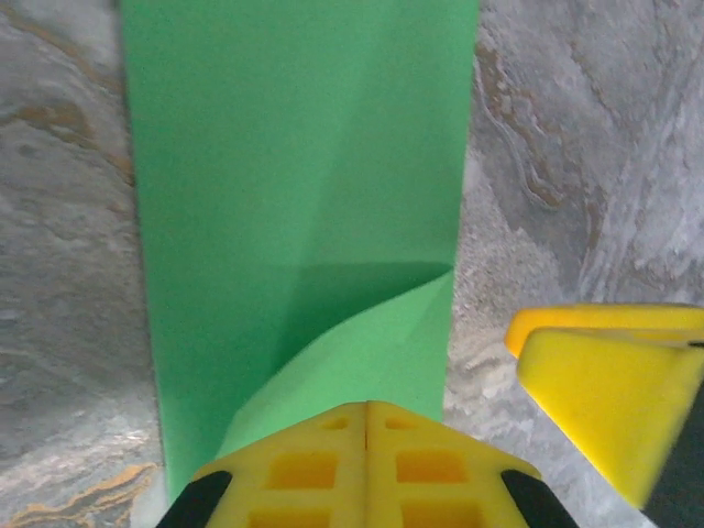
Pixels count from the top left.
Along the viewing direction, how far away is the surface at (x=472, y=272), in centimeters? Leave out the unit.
15.8
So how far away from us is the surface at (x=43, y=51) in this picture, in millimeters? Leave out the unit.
75
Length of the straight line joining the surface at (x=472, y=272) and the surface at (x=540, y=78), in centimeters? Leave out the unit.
7.4
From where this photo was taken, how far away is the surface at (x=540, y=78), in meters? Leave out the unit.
0.155
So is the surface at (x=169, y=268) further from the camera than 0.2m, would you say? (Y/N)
N
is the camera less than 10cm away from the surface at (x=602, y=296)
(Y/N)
N
